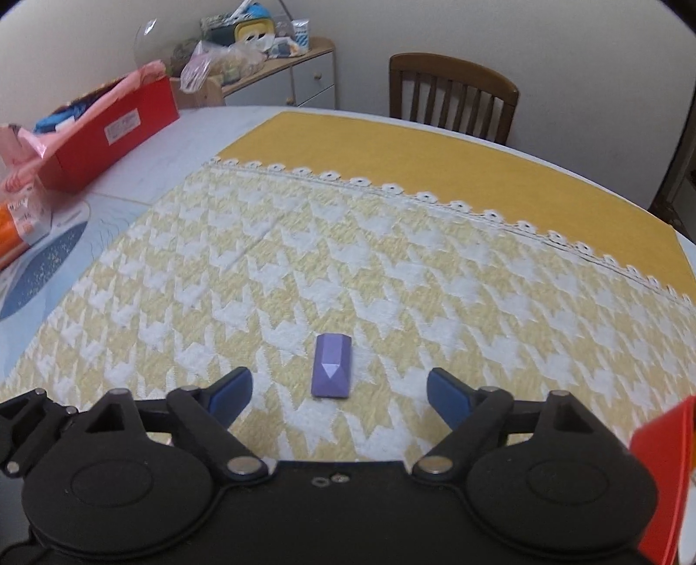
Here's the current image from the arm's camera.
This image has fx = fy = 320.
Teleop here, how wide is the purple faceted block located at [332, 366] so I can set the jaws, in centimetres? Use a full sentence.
The purple faceted block located at [332, 366] measures 2.1 cm across.

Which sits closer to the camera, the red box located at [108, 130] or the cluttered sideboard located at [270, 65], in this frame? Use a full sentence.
Of the red box located at [108, 130] and the cluttered sideboard located at [270, 65], the lower depth value goes to the red box.

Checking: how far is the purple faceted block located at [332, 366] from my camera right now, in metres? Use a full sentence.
The camera is separated from the purple faceted block located at [332, 366] by 0.183 m.

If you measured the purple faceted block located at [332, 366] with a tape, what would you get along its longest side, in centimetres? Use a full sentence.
Tip to tip, the purple faceted block located at [332, 366] measures about 3.8 cm.

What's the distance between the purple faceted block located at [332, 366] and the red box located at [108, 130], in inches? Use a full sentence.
A straight line from the purple faceted block located at [332, 366] to the red box located at [108, 130] would be 22.2 in long.

